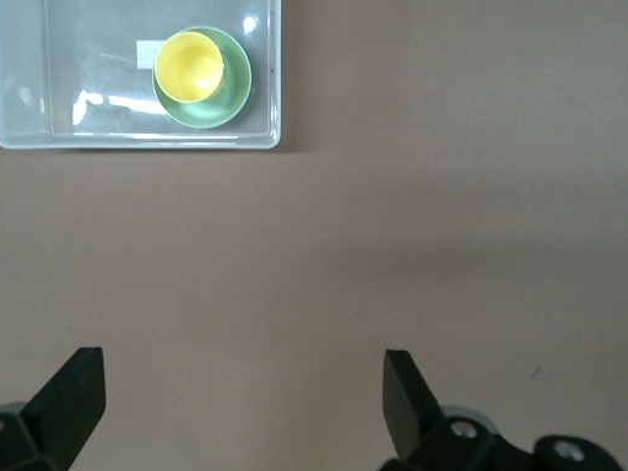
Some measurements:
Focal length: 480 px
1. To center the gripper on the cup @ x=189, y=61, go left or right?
left
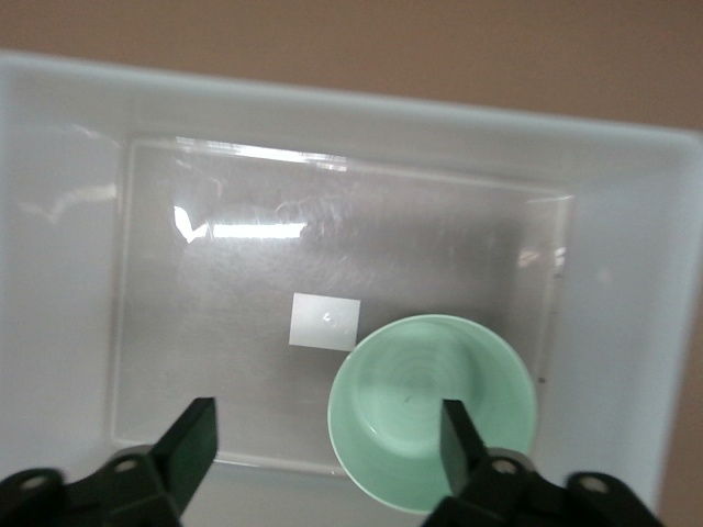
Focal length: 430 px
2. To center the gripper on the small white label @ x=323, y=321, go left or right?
left
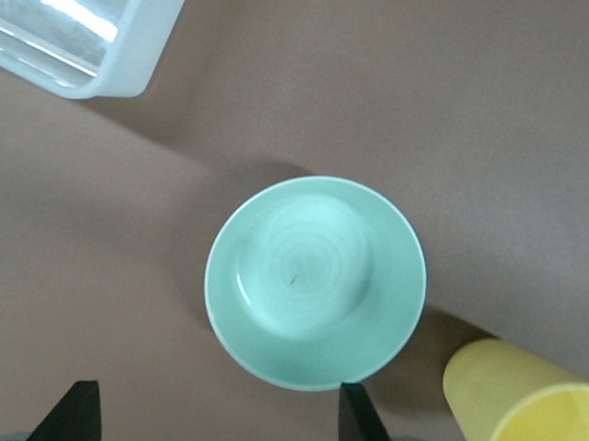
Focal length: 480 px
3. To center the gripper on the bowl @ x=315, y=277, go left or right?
right
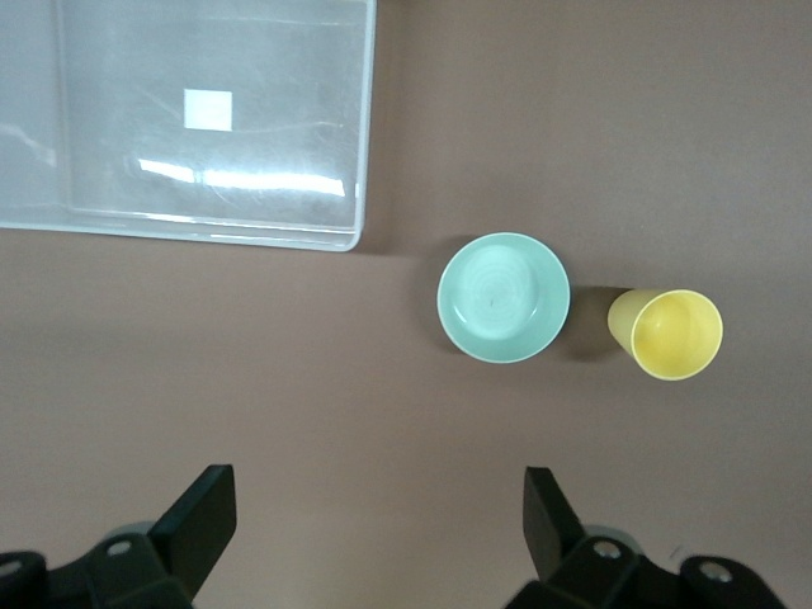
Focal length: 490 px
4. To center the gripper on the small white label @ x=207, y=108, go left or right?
left
